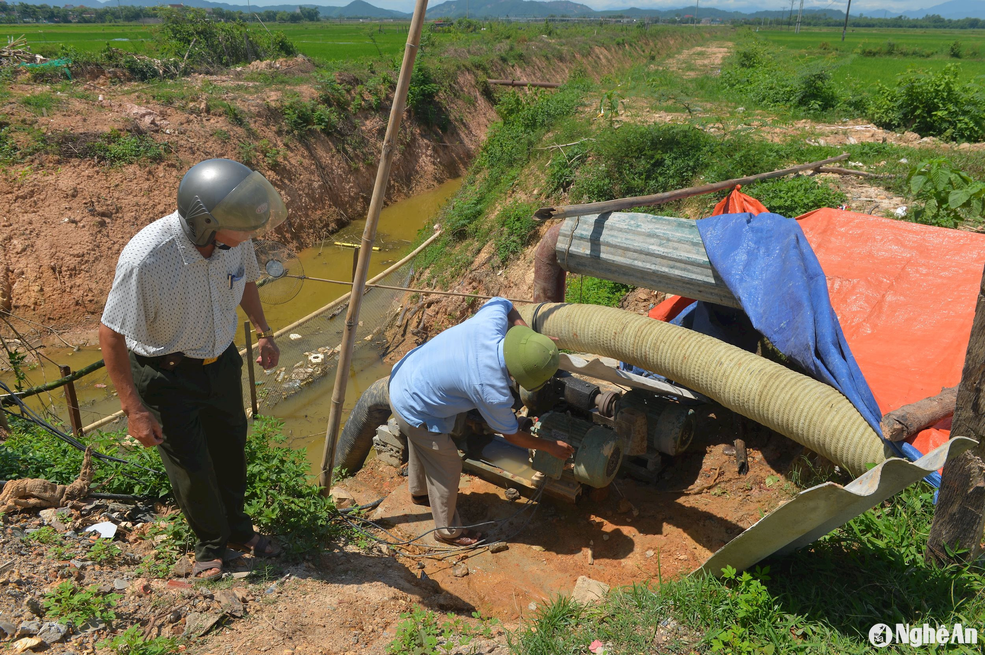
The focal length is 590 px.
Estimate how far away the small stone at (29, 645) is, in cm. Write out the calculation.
Endpoints: (13, 648), (41, 638)
Actual size ~ 10.5 cm
Apparent size = sqrt((41 - 13)**2 + (648 - 638)**2) = 30 px
Distance from the camera = focal length * actual size / apparent size = 590 * 10.5 / 30 = 206.5 cm
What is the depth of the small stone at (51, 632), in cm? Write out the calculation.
Endpoints: (37, 633), (66, 633)
Actual size ~ 10.6 cm
Apparent size = 66 - 37 = 29 px
Distance from the camera = focal length * actual size / apparent size = 590 * 10.6 / 29 = 215.7 cm
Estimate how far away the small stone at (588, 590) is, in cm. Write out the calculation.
Endpoints: (576, 580), (608, 592)
Actual size ~ 17.6 cm
Apparent size = sqrt((608 - 576)**2 + (592 - 580)**2) = 34 px
Distance from the camera = focal length * actual size / apparent size = 590 * 17.6 / 34 = 305.4 cm
